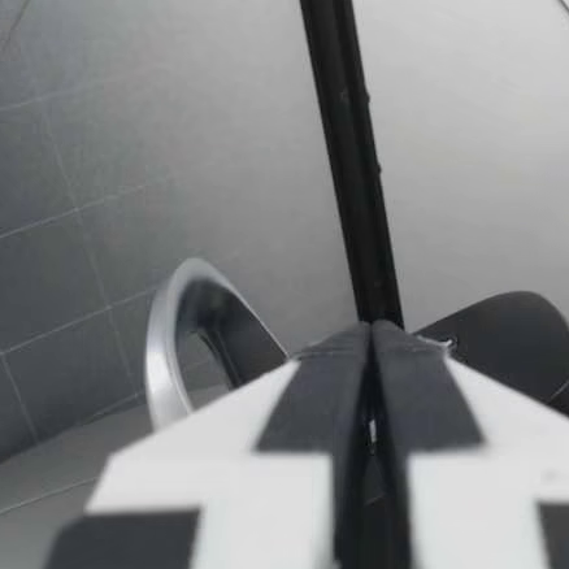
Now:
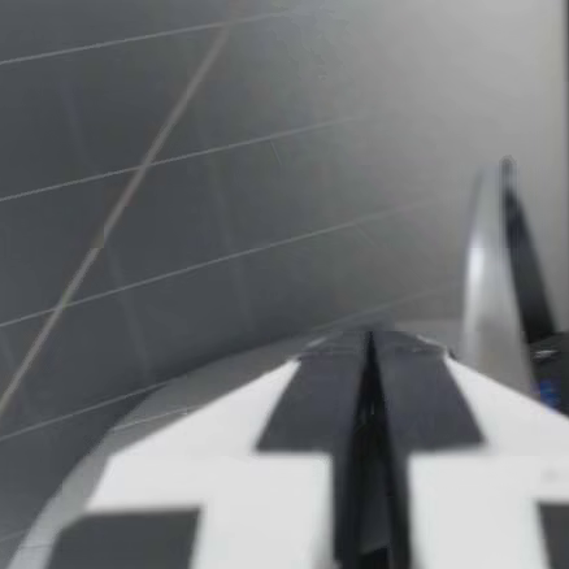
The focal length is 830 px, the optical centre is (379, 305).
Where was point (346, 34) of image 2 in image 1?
[98, 115]
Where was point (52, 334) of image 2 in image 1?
out of view
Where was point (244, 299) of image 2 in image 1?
[23, 391]
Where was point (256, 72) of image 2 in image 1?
[6, 161]
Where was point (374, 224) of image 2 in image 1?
[153, 297]
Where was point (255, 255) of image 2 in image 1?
[28, 344]
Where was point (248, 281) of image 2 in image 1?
[25, 372]
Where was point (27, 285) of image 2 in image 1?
out of view
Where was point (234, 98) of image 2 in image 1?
out of view
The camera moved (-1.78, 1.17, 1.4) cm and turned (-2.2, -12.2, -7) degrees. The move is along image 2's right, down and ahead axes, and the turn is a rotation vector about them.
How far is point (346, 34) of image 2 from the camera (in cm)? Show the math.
Same point in image 1: (98, 115)
Lens distortion: small
Without the rotation = (98, 115) rotated by (2.2, 12.2, 7) degrees = (308, 69)
Disparity in x = 308 - 346 = -38 px
Pixels from centre = 308 - 379 = -71 px
Depth = (focal length × move right - pixels from centre × move ahead) / disparity = (830 × (-1.78) - (-71) × 1.4) / (-38) = (-1477.4 - (-99.4)) / (-38) = -1378 / (-38) = 36.3 cm
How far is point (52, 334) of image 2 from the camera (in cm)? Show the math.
Same point in image 1: out of view, so can't triangulate
Depth ≈ 34.5 cm
